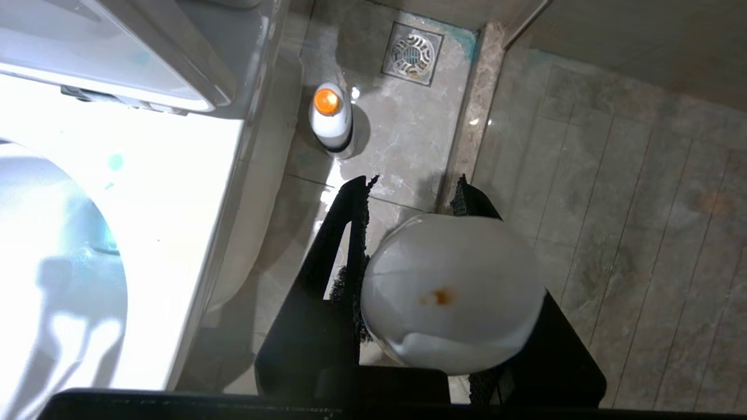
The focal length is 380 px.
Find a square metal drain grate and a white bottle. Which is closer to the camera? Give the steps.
Square metal drain grate: pixel (413, 48), depth ≈ 73.9 cm
White bottle: pixel (330, 108), depth ≈ 47.3 cm
Depths: 47.3 < 73.9
Closer: white bottle
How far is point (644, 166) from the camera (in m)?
0.760
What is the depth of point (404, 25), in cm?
73.7
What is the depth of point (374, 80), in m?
0.739
